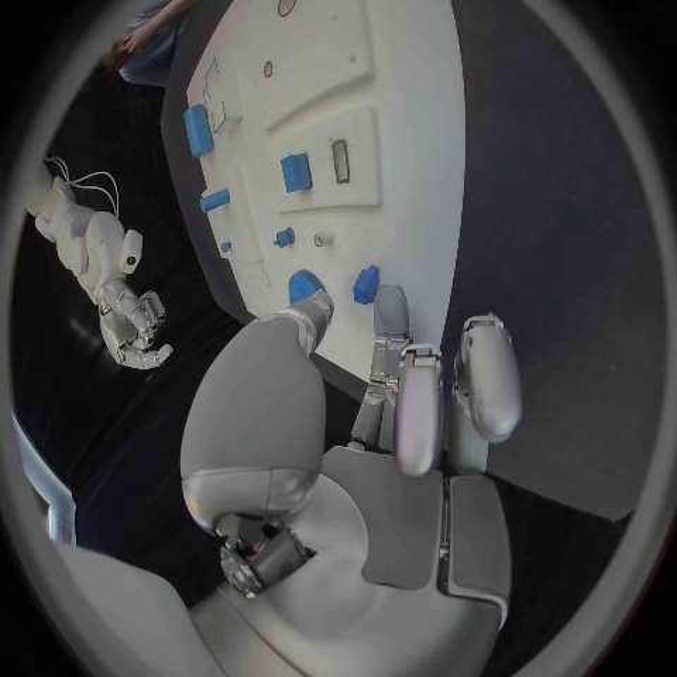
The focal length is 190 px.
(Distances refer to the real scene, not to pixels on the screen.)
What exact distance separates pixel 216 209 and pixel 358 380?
0.30 m

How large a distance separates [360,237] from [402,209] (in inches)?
1.56

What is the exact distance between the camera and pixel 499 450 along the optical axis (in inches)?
6.00

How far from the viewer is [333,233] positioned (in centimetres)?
15.4

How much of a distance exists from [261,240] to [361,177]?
168 millimetres

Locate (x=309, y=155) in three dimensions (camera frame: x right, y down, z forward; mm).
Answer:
(-24, -111, 119)

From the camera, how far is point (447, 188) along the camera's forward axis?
86mm

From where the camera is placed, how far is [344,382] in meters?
0.28

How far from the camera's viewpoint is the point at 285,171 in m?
0.12

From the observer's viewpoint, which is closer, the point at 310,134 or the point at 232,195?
the point at 310,134

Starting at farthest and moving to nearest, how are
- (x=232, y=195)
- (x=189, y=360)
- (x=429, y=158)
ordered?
1. (x=189, y=360)
2. (x=232, y=195)
3. (x=429, y=158)

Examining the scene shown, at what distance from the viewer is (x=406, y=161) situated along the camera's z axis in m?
0.09

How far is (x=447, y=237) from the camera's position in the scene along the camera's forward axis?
100 mm

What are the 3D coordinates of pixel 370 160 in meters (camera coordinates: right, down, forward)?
(0.018, -0.089, 0.099)

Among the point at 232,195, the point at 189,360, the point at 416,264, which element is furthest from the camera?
the point at 189,360

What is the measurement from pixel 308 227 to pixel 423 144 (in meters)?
0.12

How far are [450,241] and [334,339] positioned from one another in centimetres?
16.0

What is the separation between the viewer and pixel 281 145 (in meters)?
0.13

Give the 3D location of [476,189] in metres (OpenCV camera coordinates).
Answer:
(0.074, -0.066, 0.078)

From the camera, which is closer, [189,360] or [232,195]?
[232,195]

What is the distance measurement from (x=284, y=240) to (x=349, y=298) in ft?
0.27

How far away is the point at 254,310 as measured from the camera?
1.212 feet

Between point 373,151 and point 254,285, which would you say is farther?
point 254,285
